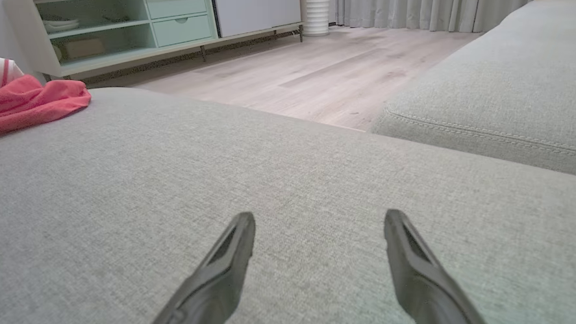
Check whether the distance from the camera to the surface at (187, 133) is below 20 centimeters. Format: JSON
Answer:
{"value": false}
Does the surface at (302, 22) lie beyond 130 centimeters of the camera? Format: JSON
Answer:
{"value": true}
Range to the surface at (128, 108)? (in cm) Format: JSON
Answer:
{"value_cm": 36.3}
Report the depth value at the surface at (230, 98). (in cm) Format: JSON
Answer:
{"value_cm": 167.0}
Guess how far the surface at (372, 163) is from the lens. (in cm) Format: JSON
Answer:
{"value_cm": 20.5}
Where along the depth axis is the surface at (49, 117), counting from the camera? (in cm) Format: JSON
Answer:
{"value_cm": 33.8}
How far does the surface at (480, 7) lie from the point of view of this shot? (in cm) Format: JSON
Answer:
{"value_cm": 289.3}
